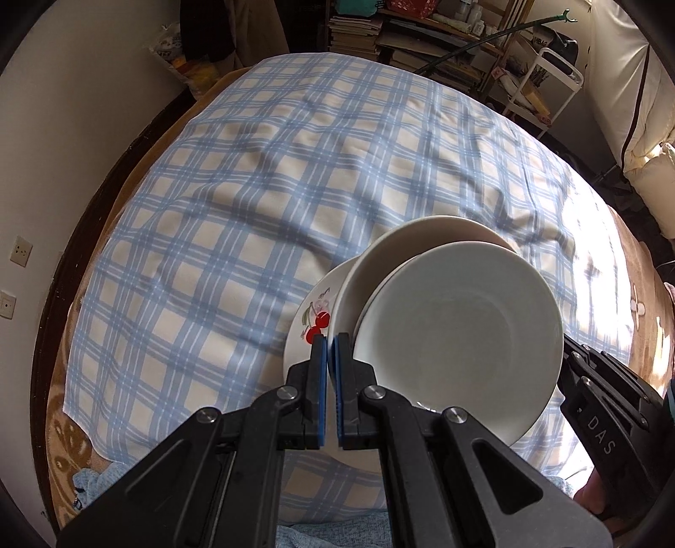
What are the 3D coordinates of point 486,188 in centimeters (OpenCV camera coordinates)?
(18.6, -10.5, 26.6)

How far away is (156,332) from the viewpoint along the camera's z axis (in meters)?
0.203

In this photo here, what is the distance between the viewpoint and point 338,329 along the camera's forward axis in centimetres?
12.0

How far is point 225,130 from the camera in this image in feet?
0.947

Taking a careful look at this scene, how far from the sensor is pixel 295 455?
0.604ft

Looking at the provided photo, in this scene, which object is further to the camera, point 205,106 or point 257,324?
point 205,106

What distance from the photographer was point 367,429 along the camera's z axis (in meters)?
0.067

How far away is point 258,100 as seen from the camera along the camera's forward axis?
1.042ft

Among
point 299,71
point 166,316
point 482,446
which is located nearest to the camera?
point 482,446

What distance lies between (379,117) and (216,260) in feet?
0.876

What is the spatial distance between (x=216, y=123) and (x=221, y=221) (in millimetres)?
170

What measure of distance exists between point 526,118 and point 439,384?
3.217ft

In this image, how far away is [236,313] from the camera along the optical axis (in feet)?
0.713

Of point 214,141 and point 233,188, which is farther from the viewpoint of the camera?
point 214,141

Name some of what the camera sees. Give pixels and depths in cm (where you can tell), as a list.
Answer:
- white deep plate (422, 236): 13.5 cm
- cherry-print plate (312, 313)
- blue checked cloth (236, 189): 24.8 cm
- white cart (549, 84)

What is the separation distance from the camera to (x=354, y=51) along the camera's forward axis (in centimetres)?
72.9

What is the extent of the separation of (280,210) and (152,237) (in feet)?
0.504

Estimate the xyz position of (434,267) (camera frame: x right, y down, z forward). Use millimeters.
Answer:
(47, -3, 116)
